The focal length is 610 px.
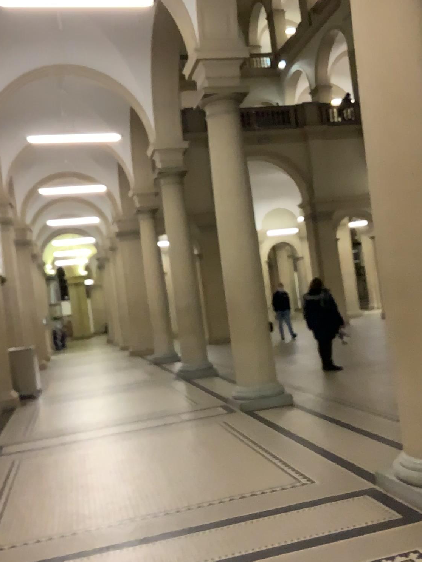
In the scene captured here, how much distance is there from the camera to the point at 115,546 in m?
3.70

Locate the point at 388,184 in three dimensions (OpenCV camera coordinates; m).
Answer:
(1.14, -0.63, 3.90)

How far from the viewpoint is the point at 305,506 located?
13.0ft

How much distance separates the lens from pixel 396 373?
155 inches

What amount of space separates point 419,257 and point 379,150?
748mm

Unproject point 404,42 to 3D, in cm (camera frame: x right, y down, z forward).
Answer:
(125, -153, 388)

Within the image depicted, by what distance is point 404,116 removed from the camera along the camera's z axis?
12.6ft

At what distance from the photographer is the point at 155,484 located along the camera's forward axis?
4.86 metres

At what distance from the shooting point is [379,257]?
12.8ft

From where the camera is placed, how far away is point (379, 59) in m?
3.92

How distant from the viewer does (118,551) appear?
361 centimetres

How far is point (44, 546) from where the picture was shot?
3842 millimetres

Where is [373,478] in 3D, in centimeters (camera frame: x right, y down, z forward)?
(117, 143, 433)
